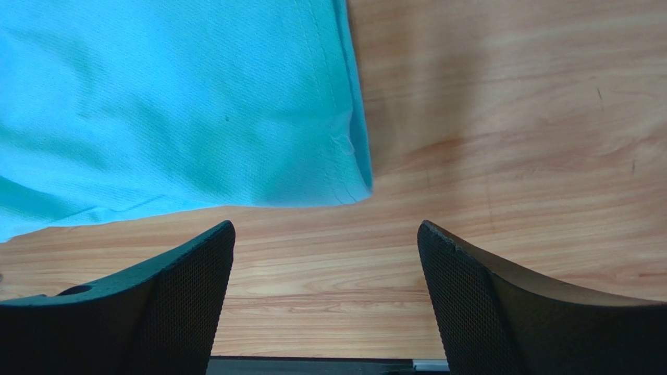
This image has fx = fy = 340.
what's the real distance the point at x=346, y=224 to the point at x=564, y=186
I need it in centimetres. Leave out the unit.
11.4
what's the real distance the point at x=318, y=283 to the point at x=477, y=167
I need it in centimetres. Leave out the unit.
12.6
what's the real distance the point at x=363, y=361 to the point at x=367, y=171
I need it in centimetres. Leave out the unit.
16.5
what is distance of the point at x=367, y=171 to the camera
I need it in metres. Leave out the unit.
0.177
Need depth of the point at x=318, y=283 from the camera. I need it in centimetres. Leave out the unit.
22.8
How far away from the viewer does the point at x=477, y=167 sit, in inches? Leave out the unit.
6.7
